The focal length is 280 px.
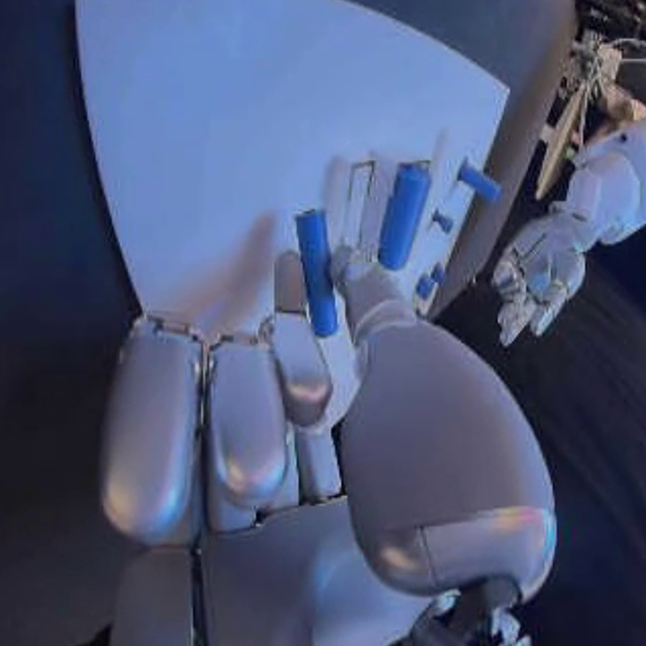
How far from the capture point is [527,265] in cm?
30.7

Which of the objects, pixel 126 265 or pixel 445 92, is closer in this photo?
pixel 126 265

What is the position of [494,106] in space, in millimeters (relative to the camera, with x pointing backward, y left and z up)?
(-239, -191, 202)

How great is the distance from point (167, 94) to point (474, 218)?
17.93 inches

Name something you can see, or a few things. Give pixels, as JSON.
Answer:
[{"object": "small blue peg", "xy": [321, 273]}]

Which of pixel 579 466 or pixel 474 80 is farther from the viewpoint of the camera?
pixel 579 466

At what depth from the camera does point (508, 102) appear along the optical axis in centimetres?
26.2

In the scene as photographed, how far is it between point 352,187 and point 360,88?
1.80 inches

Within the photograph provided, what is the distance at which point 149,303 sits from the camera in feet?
0.36

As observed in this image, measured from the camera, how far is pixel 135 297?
0.10m

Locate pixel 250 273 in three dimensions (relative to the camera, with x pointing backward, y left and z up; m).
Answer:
(-0.144, 0.039, 0.022)

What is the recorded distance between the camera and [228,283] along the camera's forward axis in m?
0.14

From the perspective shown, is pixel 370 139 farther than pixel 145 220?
Yes

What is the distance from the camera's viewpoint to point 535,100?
1.085 feet

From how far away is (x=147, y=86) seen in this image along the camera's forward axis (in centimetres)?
6.9

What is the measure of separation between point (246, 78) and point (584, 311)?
2042mm

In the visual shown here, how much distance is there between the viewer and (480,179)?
0.22m

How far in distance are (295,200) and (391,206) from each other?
0.07 metres
